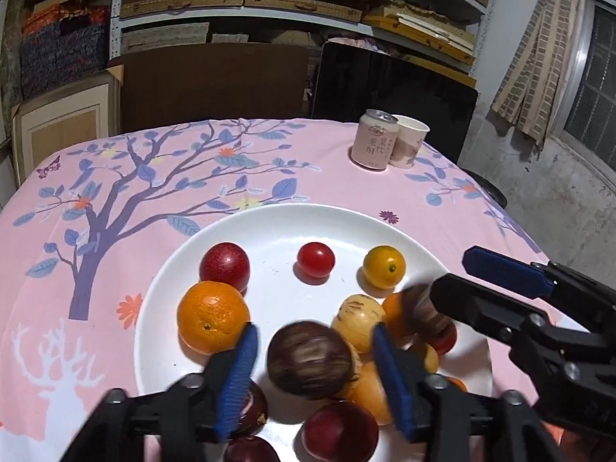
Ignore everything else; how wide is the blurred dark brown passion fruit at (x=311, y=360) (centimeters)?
4.5 centimeters
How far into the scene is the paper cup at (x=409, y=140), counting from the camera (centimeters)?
40.9 centimeters
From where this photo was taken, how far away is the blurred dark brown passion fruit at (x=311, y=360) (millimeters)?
119 millimeters
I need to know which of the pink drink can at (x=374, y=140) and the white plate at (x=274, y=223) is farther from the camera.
the pink drink can
